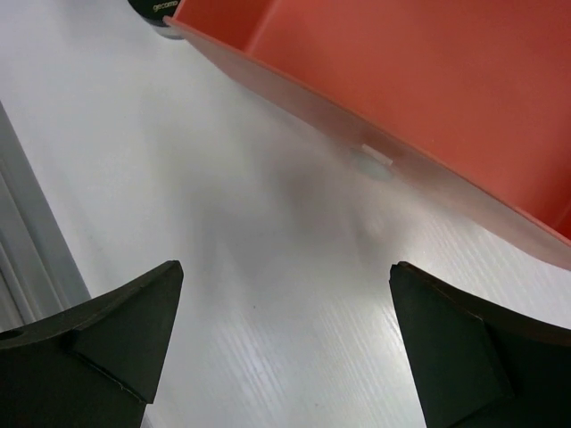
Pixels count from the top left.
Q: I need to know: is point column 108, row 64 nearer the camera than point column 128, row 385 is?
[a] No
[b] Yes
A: a
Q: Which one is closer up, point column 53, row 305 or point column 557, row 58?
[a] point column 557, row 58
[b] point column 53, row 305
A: a
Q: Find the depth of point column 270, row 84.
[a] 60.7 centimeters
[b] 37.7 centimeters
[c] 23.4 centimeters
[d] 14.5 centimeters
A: d
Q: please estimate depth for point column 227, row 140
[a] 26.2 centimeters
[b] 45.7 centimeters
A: a
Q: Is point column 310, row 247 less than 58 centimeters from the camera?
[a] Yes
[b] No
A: a
